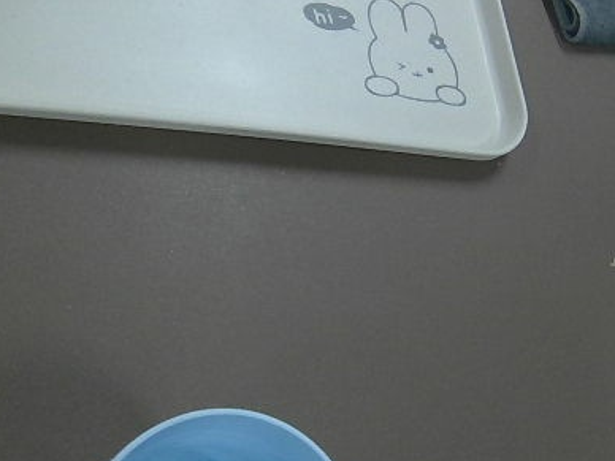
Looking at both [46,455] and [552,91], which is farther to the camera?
[552,91]

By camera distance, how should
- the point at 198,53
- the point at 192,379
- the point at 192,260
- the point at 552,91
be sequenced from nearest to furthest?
the point at 192,379
the point at 192,260
the point at 198,53
the point at 552,91

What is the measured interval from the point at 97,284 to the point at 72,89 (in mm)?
84

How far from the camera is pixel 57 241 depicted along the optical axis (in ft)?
0.918

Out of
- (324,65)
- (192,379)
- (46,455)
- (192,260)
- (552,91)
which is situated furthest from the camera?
(552,91)

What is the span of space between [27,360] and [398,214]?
0.572 ft

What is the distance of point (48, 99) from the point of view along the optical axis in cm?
30.0

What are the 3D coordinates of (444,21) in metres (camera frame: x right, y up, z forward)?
(0.075, 0.114, 0.411)

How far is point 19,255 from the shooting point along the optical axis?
272 mm

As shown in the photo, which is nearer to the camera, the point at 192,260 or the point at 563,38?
the point at 192,260

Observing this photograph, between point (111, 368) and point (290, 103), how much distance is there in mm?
149

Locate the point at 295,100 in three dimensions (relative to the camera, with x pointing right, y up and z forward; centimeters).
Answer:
(-0.6, 6.0, 34.8)

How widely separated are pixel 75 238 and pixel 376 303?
128 millimetres

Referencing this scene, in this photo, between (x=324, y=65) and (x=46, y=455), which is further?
(x=324, y=65)

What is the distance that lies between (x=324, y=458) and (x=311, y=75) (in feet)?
0.706

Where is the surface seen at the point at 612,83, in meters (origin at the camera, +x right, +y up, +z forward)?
(0.182, 0.088, 0.446)

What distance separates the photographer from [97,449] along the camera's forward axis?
254mm

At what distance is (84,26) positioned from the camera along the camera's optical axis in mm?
322

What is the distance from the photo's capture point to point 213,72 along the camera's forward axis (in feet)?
1.108

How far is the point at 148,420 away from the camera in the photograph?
265mm

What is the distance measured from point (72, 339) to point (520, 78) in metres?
0.283

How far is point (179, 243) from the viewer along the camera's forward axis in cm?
29.8

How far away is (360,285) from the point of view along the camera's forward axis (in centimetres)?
32.2
